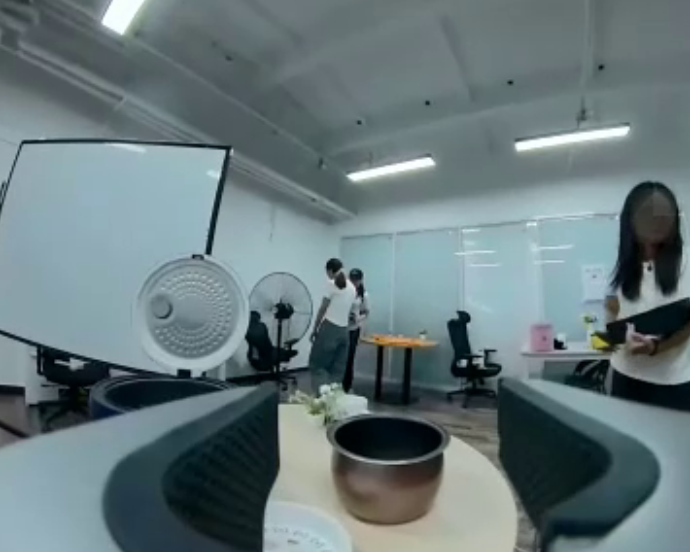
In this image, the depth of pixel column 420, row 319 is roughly 404 cm.
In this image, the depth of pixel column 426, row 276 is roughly 409 cm.
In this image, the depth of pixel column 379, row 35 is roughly 228 cm.
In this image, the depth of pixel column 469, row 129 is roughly 335 cm.
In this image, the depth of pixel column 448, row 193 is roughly 405 cm.
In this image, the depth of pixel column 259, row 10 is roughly 211 cm.
